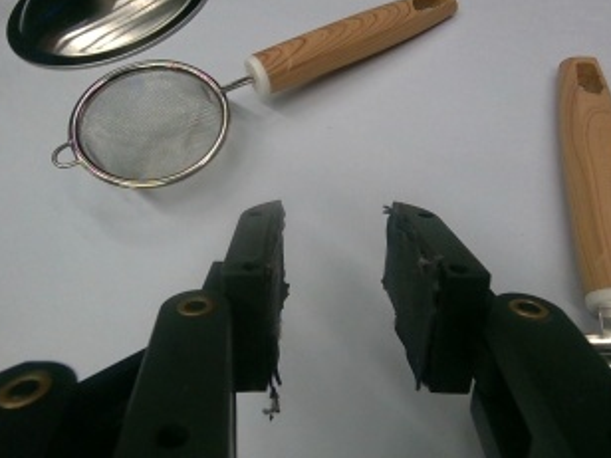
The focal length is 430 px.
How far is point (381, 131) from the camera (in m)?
0.203
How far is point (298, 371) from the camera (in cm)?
15.1
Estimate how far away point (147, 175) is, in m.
0.207
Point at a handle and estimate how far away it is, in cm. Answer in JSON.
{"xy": [326, 48], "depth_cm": 20.7}
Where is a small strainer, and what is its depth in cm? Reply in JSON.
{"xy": [149, 125], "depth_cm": 22.4}
